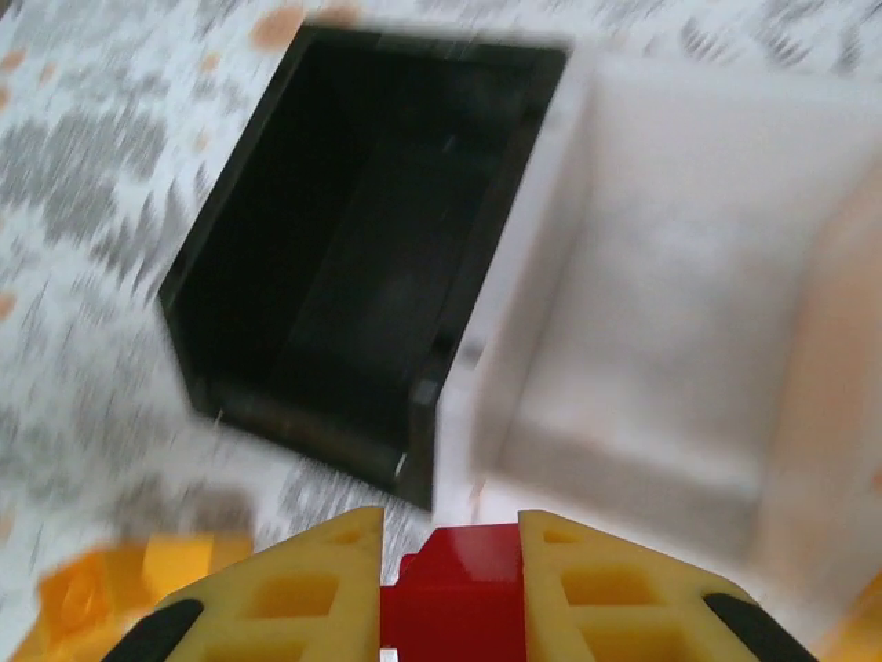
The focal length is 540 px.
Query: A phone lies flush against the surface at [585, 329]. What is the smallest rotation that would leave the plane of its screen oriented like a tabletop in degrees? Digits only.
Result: 2
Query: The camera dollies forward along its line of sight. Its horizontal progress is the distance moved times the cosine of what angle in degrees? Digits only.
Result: 67
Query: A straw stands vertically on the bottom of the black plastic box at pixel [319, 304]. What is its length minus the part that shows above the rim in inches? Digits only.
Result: 3.0
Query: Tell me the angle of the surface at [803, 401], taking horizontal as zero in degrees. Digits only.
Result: 89
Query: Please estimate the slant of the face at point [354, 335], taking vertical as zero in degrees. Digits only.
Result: 89
